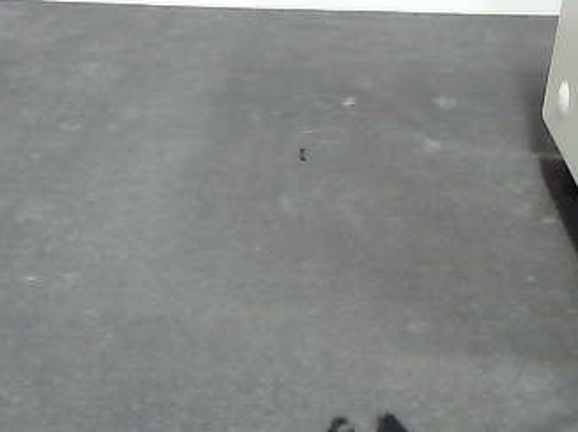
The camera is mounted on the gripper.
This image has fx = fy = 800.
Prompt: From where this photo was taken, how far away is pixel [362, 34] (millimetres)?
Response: about 655 mm

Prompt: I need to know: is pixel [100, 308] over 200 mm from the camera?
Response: yes

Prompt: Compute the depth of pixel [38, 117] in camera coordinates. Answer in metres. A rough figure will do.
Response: about 0.52 m

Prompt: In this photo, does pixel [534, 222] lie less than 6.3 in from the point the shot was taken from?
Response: no

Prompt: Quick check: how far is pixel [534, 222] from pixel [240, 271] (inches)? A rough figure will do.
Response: about 6 in

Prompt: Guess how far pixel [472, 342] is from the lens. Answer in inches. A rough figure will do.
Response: about 13 in

